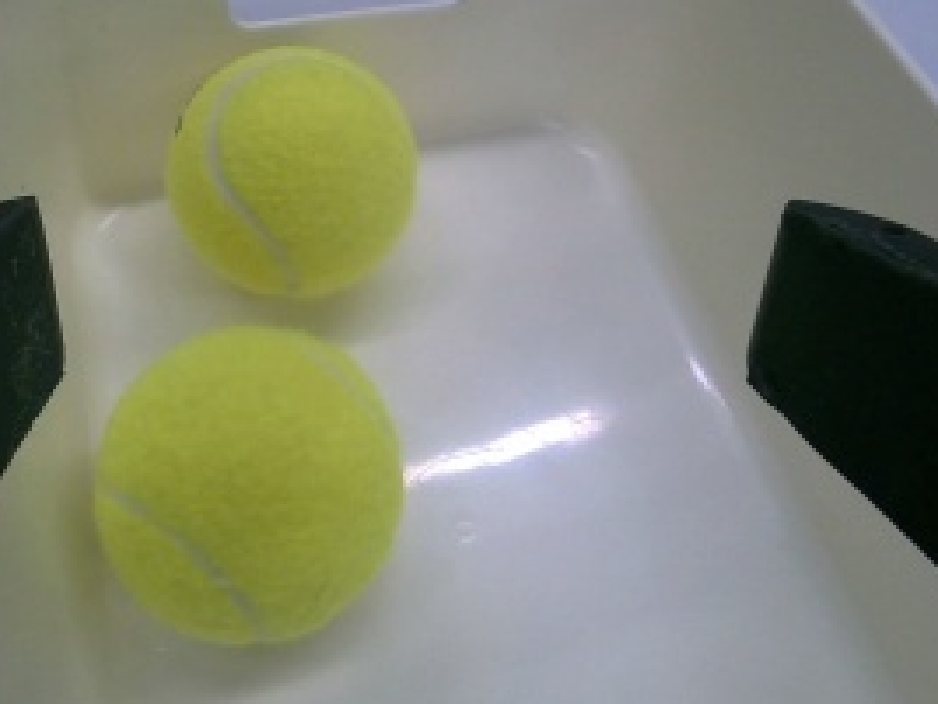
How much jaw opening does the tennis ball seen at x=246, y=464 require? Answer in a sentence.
From the image, the width of the tennis ball seen at x=246, y=464 is estimated at 6.3 cm.
